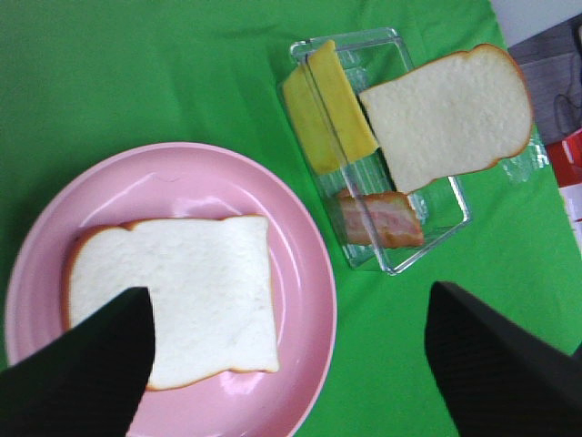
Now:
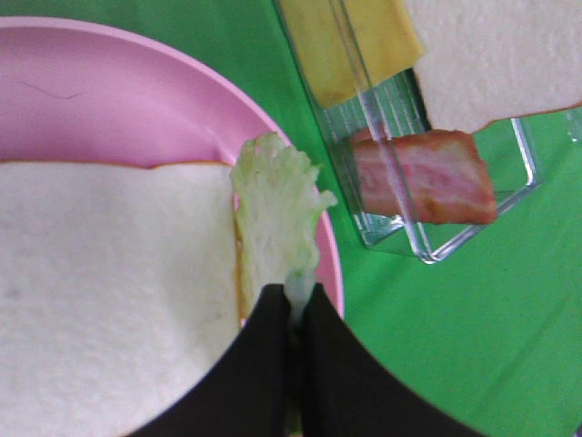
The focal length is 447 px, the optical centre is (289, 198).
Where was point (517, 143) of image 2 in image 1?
[454, 192]
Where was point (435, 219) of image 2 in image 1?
[392, 246]
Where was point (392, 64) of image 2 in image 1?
[360, 152]
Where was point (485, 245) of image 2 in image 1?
[440, 266]
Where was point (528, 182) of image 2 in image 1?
[464, 219]
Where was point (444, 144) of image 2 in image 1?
[393, 199]
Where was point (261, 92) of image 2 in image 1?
[278, 167]
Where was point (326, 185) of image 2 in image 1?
[323, 226]
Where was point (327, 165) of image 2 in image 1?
[323, 213]
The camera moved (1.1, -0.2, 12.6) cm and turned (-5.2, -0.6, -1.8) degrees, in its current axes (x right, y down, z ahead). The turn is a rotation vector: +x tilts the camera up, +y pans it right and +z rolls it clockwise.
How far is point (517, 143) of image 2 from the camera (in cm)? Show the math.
In image 1: (454, 192)
Lens distortion: small
Without the rotation = (454, 192) rotated by (5.2, 0.6, 1.8) degrees = (461, 156)
Disparity in x = 461 - 517 = -56 px
Pixels from centre = 461 - 289 = 172 px
Depth = (focal length * move right - pixels from centre * move ahead) / disparity = (447 * 1.1 - 172 * 12.6) / (-56) = (491.7 - 2167.2) / (-56) = -1675.5 / (-56) = 29.9 cm
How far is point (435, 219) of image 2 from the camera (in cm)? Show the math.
In image 1: (392, 246)
Lens distortion: small
Without the rotation = (392, 246) rotated by (5.2, 0.6, 1.8) degrees = (395, 209)
Disparity in x = 395 - 435 = -40 px
Pixels from centre = 395 - 289 = 106 px
Depth = (focal length * move right - pixels from centre * move ahead) / disparity = (447 * 1.1 - 106 * 12.6) / (-40) = (491.7 - 1335.6) / (-40) = -843.9 / (-40) = 21.1 cm
